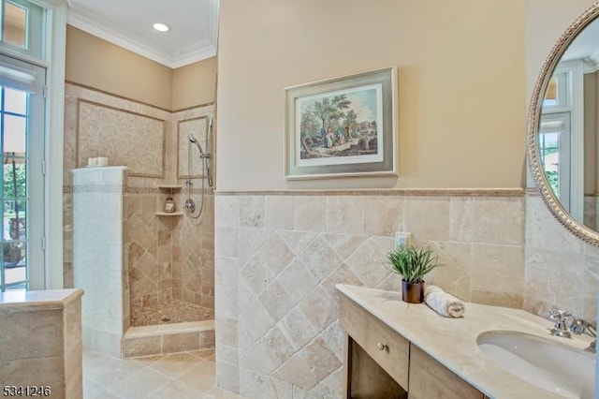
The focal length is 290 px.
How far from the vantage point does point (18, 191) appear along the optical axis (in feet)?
7.91

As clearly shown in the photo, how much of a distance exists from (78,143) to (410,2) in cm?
294

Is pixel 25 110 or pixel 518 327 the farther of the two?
pixel 25 110

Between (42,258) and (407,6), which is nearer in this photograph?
(407,6)

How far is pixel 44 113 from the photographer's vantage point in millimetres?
2525

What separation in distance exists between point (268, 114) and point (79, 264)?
2278 millimetres

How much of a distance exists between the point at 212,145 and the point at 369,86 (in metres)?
2.07

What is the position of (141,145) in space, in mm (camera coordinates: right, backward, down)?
(-1719, -3203, -587)

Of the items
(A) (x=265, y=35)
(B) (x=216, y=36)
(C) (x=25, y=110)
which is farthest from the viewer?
(B) (x=216, y=36)

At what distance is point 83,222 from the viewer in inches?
106

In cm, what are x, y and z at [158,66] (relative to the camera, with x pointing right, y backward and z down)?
(-163, -340, -154)

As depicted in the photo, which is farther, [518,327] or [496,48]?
[496,48]

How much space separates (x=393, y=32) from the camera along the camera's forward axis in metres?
1.55

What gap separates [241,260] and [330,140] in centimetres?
100

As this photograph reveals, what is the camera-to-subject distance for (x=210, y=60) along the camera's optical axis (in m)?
3.28

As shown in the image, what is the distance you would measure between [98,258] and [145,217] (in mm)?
611

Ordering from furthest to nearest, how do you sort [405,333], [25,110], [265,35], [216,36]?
[216,36] → [25,110] → [265,35] → [405,333]

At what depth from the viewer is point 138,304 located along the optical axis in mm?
3082

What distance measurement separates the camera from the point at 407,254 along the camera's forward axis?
1.37 metres

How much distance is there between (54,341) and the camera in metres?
1.47

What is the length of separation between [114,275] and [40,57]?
6.48 ft

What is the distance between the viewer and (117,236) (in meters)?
2.59

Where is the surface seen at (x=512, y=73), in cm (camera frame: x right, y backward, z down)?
(94, -130, -56)
